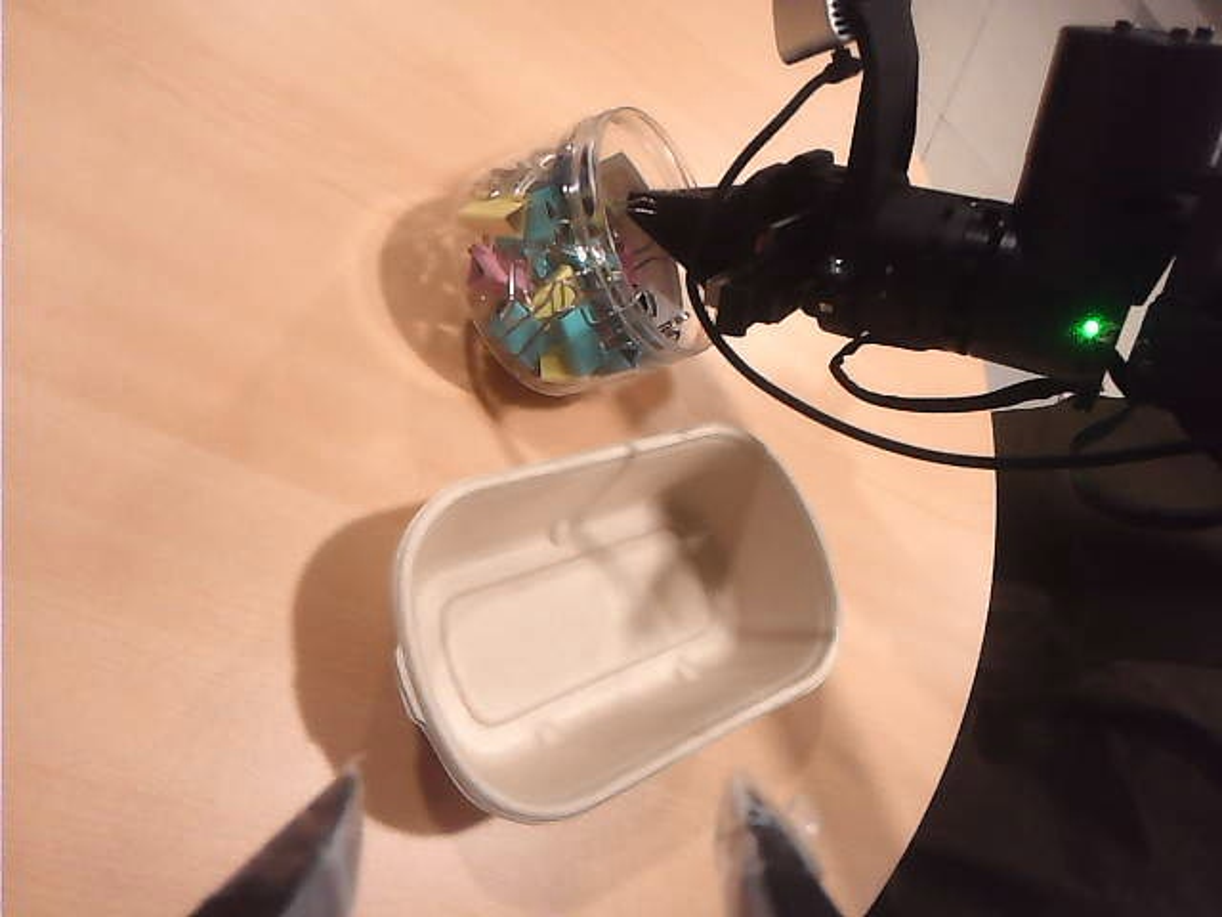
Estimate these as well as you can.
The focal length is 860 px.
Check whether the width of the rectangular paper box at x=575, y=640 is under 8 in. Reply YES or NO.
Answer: YES
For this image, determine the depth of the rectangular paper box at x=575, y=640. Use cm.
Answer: I'd say 34.8 cm.
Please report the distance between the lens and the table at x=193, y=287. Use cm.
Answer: Its depth is about 31.6 cm.
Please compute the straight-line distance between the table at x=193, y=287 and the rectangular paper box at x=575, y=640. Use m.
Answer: Around 0.195 m.
